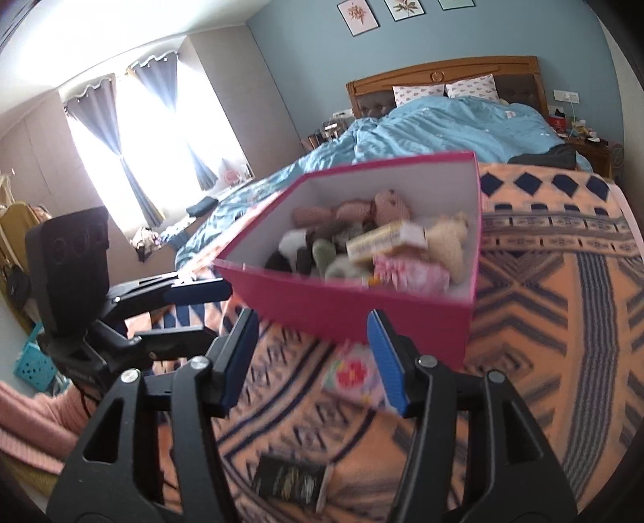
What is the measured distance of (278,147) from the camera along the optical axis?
2675mm

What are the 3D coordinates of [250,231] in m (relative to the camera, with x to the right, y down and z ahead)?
(-0.089, -0.031, 0.350)

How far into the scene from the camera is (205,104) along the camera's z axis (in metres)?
2.149

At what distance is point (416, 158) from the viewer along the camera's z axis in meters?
0.302

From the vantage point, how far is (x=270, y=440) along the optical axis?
0.190m

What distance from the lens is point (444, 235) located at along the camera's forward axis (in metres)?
0.242

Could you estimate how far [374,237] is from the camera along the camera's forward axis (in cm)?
24.3

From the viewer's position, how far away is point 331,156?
1211mm

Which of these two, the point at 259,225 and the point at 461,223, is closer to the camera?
the point at 461,223

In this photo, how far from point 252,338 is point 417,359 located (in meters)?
0.067

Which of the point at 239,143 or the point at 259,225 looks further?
the point at 239,143

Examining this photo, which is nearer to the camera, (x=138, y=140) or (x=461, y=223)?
(x=461, y=223)

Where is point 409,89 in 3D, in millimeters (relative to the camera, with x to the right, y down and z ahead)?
(774, -1300, 1552)

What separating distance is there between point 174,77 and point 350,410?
3.055 meters

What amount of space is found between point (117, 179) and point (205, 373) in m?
2.568

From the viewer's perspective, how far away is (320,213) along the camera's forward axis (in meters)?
0.401

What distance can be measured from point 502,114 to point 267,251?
1.516m
